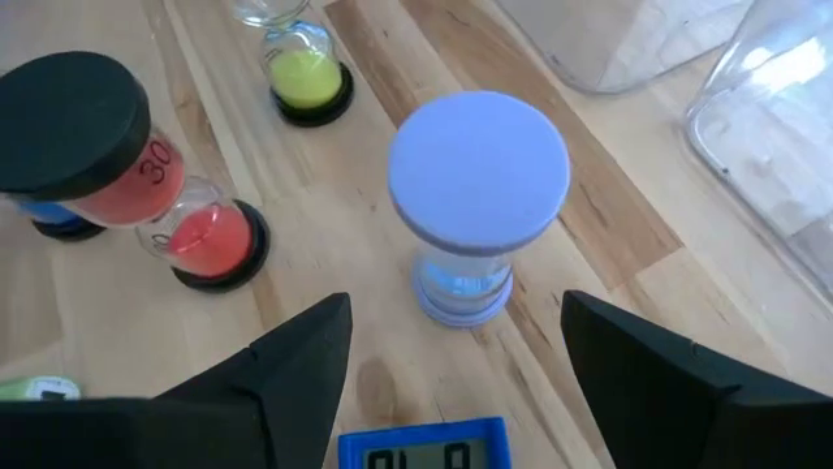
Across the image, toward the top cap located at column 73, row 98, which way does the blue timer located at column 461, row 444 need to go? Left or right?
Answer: left
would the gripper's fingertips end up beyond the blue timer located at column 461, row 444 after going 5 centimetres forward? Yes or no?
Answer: yes
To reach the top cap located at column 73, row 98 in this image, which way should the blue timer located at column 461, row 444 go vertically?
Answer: up
